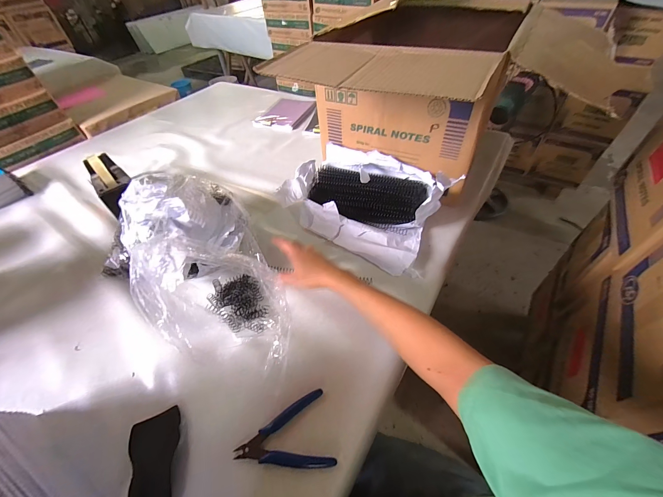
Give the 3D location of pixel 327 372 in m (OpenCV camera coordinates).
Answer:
(-0.005, 0.178, 0.401)

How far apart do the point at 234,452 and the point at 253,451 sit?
0.026 m

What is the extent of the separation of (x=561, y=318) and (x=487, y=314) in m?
0.519

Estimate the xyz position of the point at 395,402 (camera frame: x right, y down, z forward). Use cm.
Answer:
(24.0, 57.8, 105.0)

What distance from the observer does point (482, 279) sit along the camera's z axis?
4.898 feet

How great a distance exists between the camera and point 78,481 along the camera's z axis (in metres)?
0.321

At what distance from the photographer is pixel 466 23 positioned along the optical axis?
65.5cm

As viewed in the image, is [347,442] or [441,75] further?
[441,75]

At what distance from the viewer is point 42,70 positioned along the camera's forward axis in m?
1.539

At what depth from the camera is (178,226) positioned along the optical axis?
0.433 meters

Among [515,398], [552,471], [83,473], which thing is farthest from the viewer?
[83,473]

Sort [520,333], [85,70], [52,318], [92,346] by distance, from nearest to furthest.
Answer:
[92,346] → [52,318] → [520,333] → [85,70]

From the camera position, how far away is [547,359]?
0.782 meters

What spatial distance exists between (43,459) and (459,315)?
150.1 cm

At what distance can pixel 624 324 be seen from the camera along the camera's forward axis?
1.652ft

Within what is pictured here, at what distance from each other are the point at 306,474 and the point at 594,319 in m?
0.692

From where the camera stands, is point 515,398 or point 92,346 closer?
point 515,398

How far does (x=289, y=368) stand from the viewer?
1.335 ft

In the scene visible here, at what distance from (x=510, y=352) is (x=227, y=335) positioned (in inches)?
46.64

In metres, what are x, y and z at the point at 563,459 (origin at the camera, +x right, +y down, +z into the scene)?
(0.152, 0.138, 0.183)

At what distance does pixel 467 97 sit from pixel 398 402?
41.21 inches

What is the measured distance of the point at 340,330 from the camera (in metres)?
0.439

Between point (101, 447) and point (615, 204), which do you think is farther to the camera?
point (615, 204)
